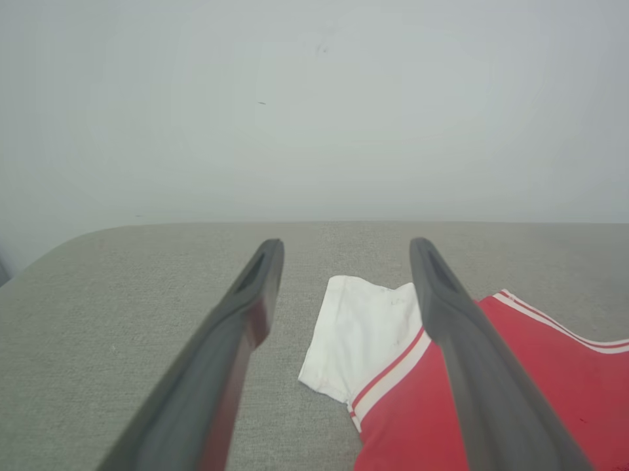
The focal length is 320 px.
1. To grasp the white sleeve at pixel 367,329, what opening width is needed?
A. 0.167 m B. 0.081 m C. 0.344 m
B
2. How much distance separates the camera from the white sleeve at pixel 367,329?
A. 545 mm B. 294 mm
B
